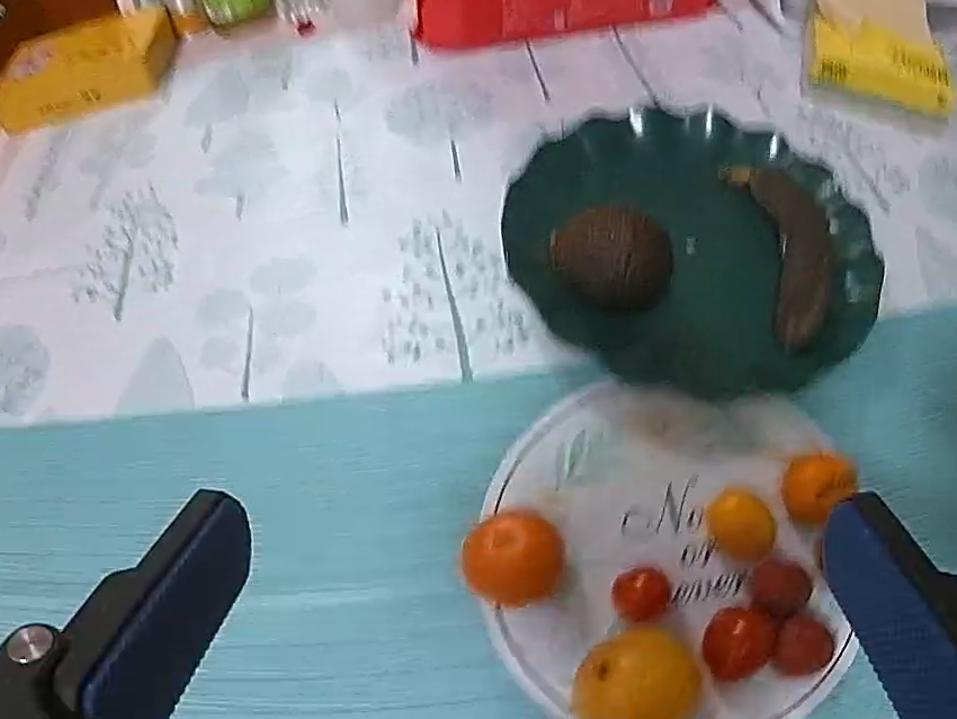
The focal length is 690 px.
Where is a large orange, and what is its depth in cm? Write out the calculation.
Location: (510, 564)
Endpoints: (461, 557), (564, 557)
Apparent span = 564 - 461 = 103 px
True span ≈ 4.5 cm
Depth = focal length * true span / apparent span = 690 * 4.5 / 103 = 30.1 cm
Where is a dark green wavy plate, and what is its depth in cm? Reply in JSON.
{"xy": [704, 339], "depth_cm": 39.0}
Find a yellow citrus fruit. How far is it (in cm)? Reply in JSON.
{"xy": [635, 691], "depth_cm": 23.8}
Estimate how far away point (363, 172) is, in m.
0.482
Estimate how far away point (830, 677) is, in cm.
27.5
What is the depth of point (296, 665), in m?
0.280
